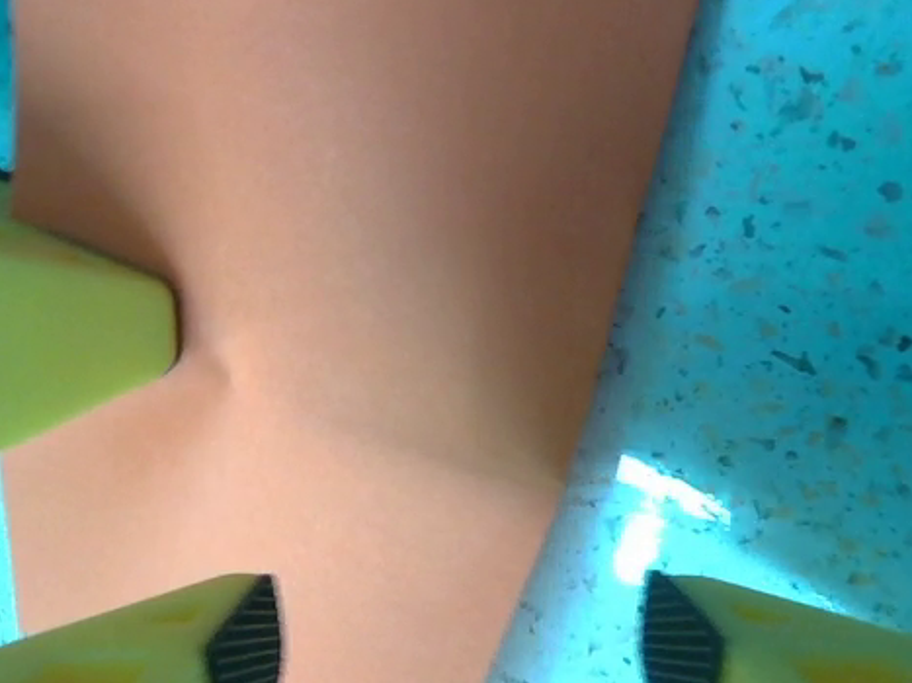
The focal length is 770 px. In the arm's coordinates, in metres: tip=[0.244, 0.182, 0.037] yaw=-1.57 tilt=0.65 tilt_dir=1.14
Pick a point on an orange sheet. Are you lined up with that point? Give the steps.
Orange sheet: pixel (352, 94)
Where the gripper would land if lowered vertically: (578, 517)
Error right in the picture: about -0.032 m
Error up in the picture: about 0.064 m
Picture right, in the arm's axes = (cos(yaw), sin(yaw)) = (cos(-1.57), sin(-1.57)) = (0.001, -1.000)
Picture up, in the arm's axes = (-sin(yaw), cos(yaw)) = (1.000, 0.001)
Move = error right * picture right + error up * picture up = -0.032 * (0.001, -1.000) + 0.064 * (1.000, 0.001) = (0.064, 0.032) m
Goal = tip + move = (0.244, 0.182) + (0.064, 0.032) = (0.308, 0.214) m
Distance to move = sqrt(0.064^2 + 0.032^2) = 0.072 m
Lined up (within 0.02 m)? 0.072 >= 0.02, so no
